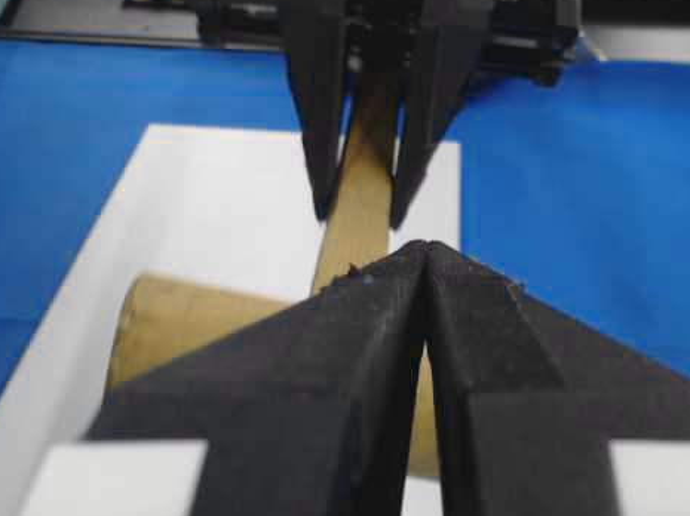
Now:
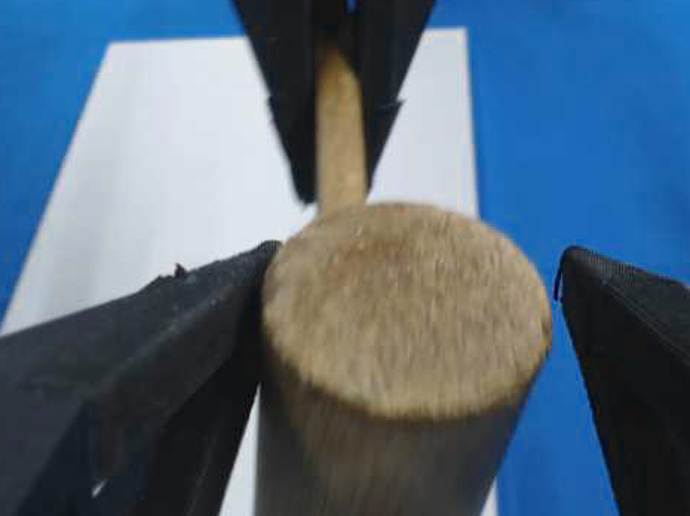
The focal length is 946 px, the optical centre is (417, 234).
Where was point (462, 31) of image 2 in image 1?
[459, 145]
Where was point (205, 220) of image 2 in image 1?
[222, 272]
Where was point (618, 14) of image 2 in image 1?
[592, 147]
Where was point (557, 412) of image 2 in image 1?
hidden
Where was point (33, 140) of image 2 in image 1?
[73, 194]
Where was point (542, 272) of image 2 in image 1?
hidden
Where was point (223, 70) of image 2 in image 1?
[247, 156]
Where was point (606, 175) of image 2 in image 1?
[573, 272]
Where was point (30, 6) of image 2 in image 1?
[78, 87]
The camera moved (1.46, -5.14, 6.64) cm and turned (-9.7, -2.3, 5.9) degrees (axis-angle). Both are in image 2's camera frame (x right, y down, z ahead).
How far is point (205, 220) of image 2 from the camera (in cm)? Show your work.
In image 1: (222, 272)
Lens distortion: small
Without the rotation = (222, 272) rotated by (9.7, 2.3, -5.9) degrees = (257, 130)
Parallax in y = 130 - 220 = -90 px
Pixels from centre = 130 - 234 = -104 px
Depth = (focal length × move down - pixels from centre × move ahead) / parallax = (946 × (-5.14) - (-104) × 6.64) / (-90) = (-4862.44 - (-690.56)) / (-90) = -4171.88 / (-90) = 46.4 cm
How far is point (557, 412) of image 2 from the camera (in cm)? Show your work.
In image 1: hidden, so can't triangulate
Depth by eye ≈ 38.2 cm
